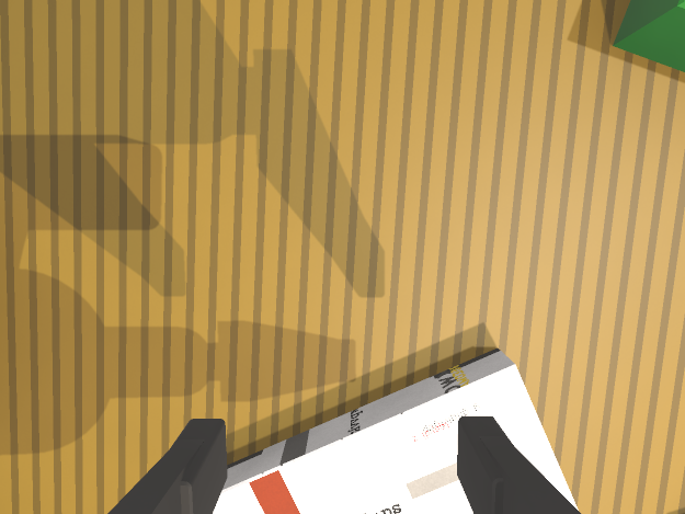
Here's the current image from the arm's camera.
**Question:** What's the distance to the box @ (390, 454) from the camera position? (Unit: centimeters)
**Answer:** 16.4

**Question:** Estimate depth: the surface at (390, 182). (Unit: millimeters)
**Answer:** 174

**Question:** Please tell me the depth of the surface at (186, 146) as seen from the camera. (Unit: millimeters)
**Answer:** 173

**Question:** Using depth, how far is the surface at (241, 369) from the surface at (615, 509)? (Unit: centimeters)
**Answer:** 16.8

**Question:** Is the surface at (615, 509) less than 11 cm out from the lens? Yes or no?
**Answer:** No.

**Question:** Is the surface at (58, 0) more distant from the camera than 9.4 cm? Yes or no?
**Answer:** Yes.

